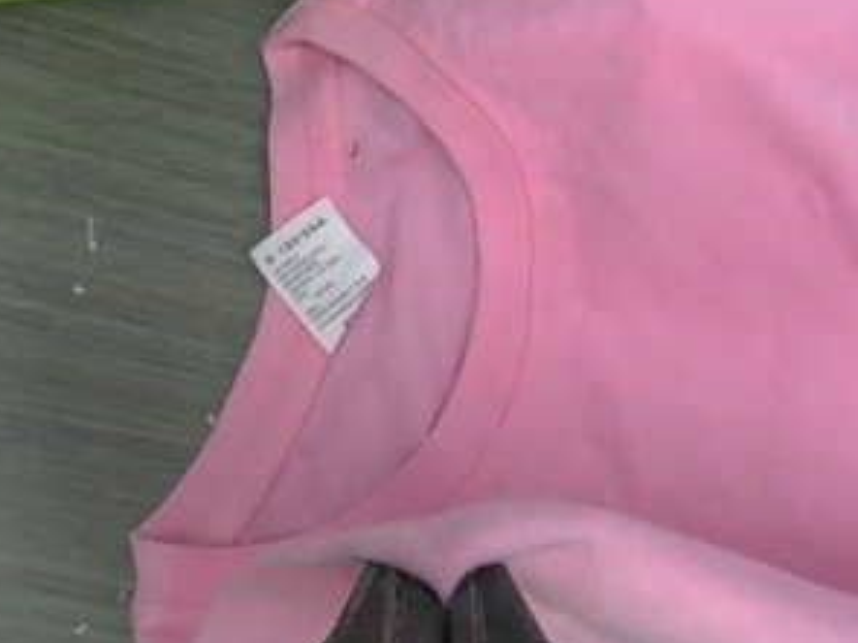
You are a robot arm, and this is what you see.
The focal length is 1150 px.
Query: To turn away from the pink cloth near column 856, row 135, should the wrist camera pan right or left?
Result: left
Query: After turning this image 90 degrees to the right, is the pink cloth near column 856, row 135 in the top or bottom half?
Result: bottom
